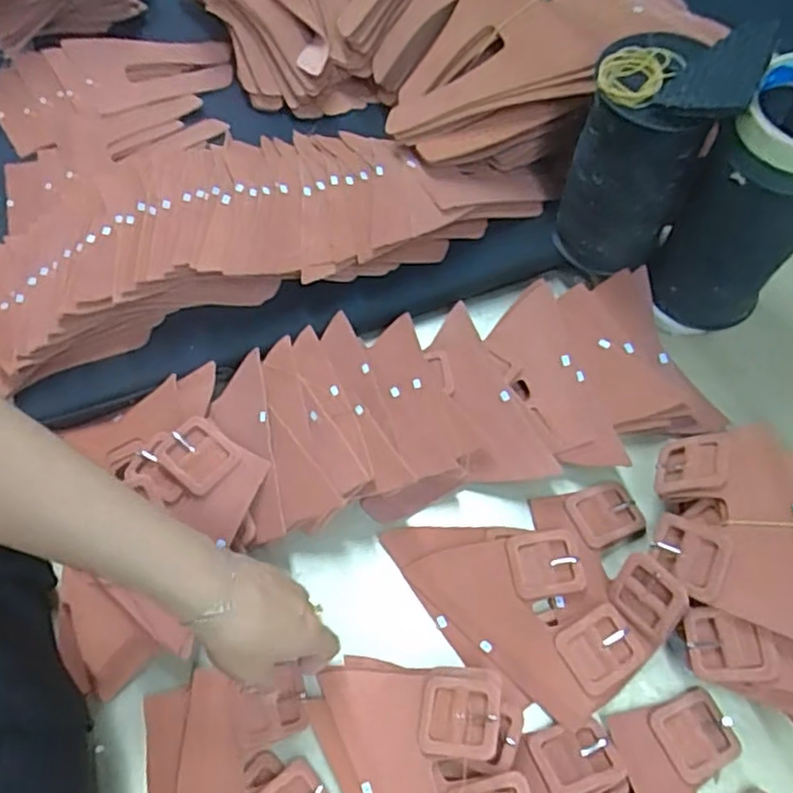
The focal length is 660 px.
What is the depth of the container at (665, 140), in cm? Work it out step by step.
Edge pixels: (752, 22), (586, 273)
Physical size ≈ 24.1 cm
Apparent size = √((752 - 586)² + (273 - 22)²) = 301 px
Distance from the camera = focal length · physical size / apparent size = 660 · 24.1 / 301 = 52.8 cm
